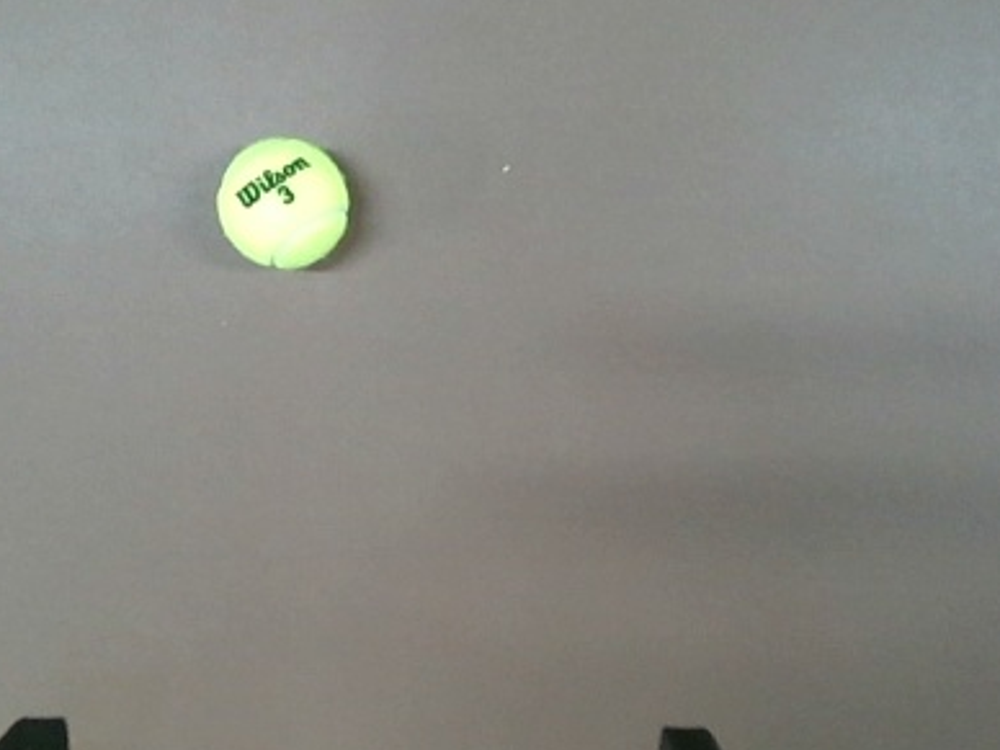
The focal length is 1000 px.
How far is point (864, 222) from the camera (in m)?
0.565
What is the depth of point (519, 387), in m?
0.585
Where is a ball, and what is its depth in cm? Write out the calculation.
Position in the image: (282, 202)
Edge pixels: (215, 203), (351, 203)
Apparent size = 351 - 215 = 136 px
Real size ≈ 7.1 cm
Depth = focal length * real size / apparent size = 1000 * 7.1 / 136 = 52.2 cm
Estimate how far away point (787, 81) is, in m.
0.552
